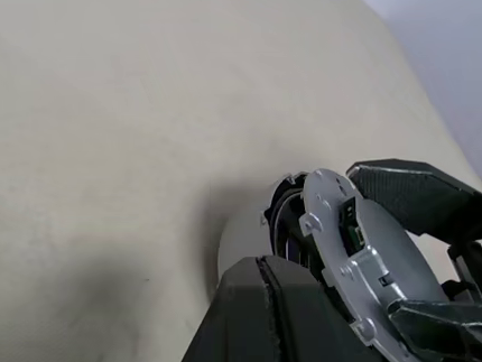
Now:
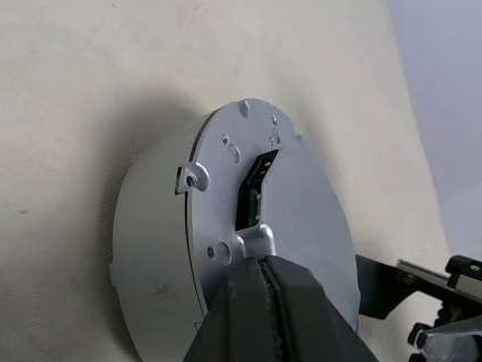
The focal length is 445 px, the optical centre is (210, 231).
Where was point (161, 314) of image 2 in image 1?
hidden
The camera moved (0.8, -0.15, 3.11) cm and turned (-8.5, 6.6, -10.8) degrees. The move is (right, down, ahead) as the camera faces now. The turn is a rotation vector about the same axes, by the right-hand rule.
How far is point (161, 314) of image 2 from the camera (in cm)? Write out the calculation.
Match in image 1: hidden, so can't triangulate
Depth ≈ 10.1 cm
